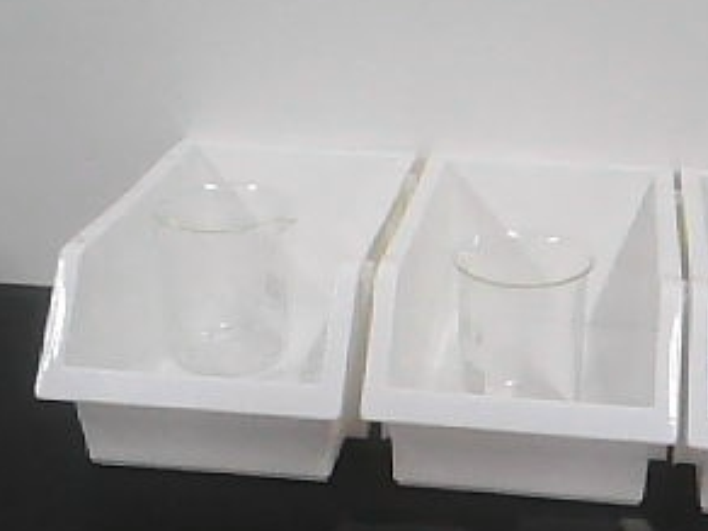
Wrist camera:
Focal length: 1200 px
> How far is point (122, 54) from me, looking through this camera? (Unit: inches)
About 31 inches.
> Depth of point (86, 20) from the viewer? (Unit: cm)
About 78 centimetres.
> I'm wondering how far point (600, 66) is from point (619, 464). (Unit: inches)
About 10 inches.
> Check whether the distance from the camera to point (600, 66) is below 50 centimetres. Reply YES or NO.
NO.
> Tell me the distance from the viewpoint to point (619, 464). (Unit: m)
About 0.58 metres.
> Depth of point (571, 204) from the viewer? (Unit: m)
About 0.75 metres.
